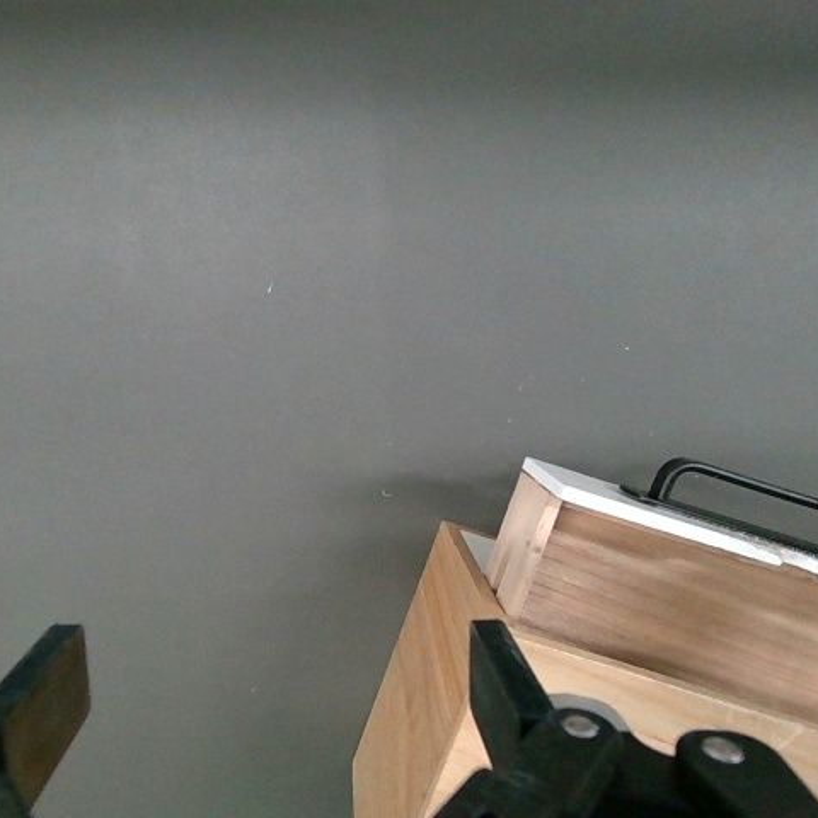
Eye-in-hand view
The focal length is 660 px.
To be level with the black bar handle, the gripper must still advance 25 cm.
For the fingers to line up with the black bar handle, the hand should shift 24 cm to the right.
